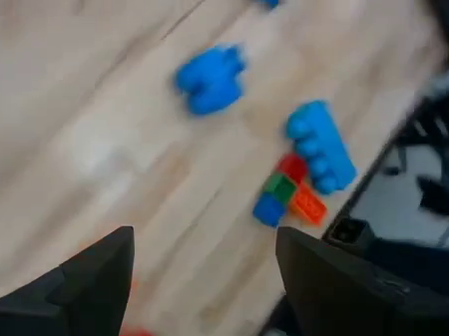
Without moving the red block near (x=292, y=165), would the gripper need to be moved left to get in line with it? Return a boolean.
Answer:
false
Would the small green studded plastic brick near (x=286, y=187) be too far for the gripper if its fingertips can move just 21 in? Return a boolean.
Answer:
false
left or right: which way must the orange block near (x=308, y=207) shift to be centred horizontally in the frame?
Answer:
left
